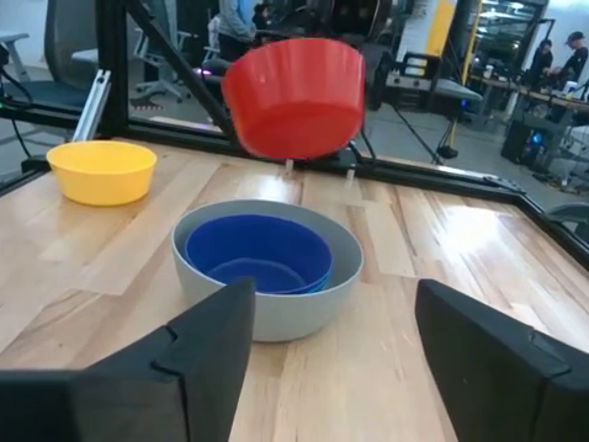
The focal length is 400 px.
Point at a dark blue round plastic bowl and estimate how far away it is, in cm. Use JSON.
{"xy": [261, 246], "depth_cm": 38.2}
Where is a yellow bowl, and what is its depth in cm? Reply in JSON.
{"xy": [107, 160], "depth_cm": 52.1}
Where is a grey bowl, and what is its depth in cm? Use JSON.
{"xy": [291, 314], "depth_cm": 28.7}
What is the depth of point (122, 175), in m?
0.446
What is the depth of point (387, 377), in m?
0.301
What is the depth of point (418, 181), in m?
0.713
